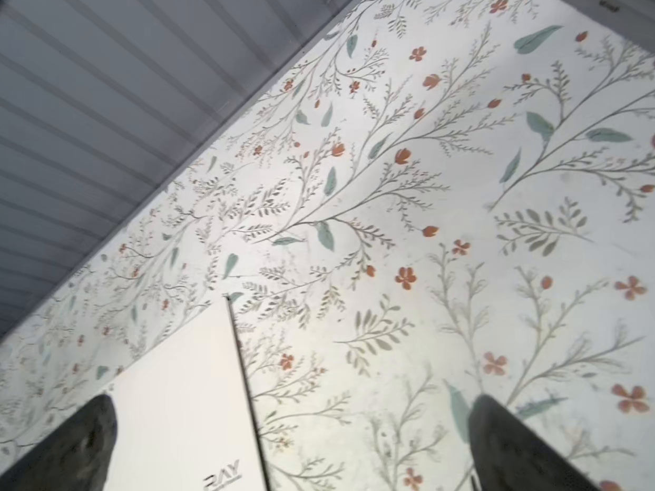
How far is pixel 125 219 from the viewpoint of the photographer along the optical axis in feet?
1.930

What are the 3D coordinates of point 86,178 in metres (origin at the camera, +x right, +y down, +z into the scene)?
(-0.396, -0.102, 0.538)

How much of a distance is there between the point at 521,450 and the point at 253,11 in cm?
49.5

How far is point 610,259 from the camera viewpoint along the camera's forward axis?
8.88 inches

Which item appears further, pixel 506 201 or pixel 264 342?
pixel 264 342

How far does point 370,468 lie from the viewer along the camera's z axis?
262mm

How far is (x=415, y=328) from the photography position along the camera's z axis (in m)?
0.274

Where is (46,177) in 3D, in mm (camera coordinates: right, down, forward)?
(-445, -100, 512)

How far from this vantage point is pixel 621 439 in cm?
20.3

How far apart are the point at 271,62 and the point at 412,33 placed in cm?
21.8

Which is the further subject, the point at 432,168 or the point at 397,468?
the point at 432,168

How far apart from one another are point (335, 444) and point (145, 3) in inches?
18.69

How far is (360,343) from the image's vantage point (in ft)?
0.962

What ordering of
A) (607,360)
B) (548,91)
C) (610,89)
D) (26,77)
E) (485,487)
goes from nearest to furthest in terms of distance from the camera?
(485,487), (607,360), (610,89), (548,91), (26,77)

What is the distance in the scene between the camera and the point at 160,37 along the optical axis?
41.6 centimetres

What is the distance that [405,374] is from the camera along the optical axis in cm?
26.8

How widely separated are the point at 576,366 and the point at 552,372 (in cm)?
1.2

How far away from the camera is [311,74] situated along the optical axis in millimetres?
432

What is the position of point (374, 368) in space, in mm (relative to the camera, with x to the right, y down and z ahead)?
(33, 86, 281)

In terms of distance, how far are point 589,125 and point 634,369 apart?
144mm

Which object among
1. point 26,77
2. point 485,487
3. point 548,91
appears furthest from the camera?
point 26,77

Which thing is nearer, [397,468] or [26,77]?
[397,468]

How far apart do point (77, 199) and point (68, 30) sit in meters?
0.278
